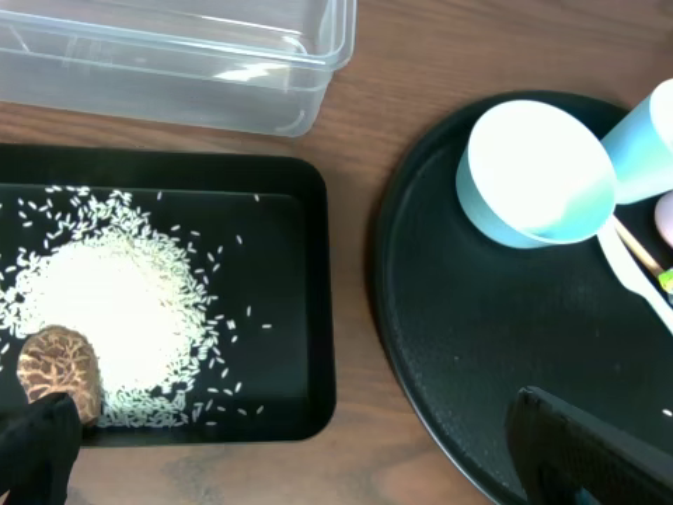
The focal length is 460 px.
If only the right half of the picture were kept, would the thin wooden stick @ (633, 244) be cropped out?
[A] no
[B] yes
A

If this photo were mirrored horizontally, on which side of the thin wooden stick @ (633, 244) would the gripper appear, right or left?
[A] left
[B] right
B

